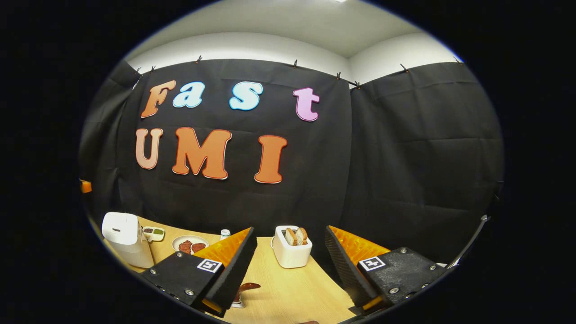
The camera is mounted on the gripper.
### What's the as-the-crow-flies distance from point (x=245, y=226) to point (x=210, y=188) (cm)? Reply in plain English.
distance from point (x=245, y=226) to point (x=210, y=188) is roughly 31.6 centimeters

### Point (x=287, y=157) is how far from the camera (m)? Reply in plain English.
From the lens, point (x=287, y=157) is about 0.793 meters away.

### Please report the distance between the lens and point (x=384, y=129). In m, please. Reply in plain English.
The distance from the camera to point (x=384, y=129) is 0.696 meters.

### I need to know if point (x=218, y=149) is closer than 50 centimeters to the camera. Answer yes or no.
No.

